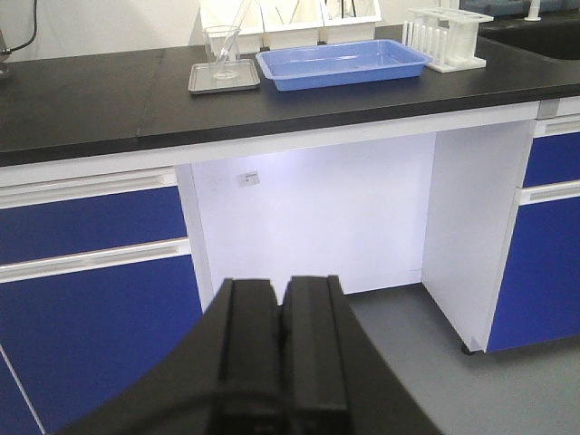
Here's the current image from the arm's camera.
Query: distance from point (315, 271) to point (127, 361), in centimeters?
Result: Just about 62.3 centimeters.
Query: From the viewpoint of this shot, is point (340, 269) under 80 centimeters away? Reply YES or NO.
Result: NO
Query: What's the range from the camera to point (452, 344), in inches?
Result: I'd say 49.0 inches.
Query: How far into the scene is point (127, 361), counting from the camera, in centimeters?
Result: Depth: 93.3 centimeters.
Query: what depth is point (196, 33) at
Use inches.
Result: It's about 52.5 inches away.
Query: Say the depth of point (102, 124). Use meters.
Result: It's roughly 0.764 meters from the lens.
